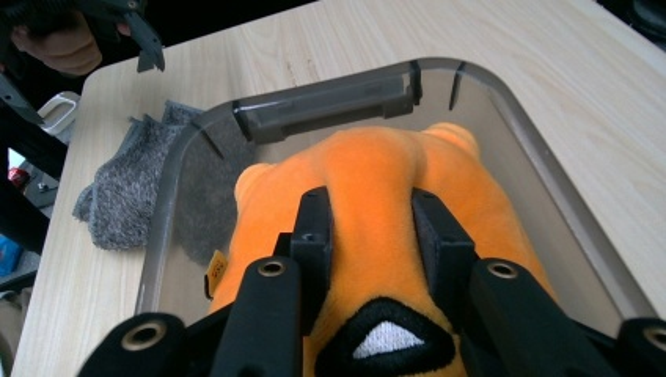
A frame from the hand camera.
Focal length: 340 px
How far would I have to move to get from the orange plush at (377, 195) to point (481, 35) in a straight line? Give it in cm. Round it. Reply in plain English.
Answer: Straight-line distance, the orange plush at (377, 195) to point (481, 35): 36 centimeters.
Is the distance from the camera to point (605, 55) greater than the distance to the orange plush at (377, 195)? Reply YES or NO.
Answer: YES
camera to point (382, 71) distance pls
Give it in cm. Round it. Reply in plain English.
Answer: The distance from the camera to point (382, 71) is 18 centimeters.
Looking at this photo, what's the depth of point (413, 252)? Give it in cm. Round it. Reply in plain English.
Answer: Point (413, 252) lies at roughly 9 centimeters from the camera.
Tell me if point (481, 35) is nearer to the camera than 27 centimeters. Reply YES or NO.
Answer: NO
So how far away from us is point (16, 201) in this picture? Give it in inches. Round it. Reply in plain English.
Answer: The range from the camera to point (16, 201) is 18 inches.
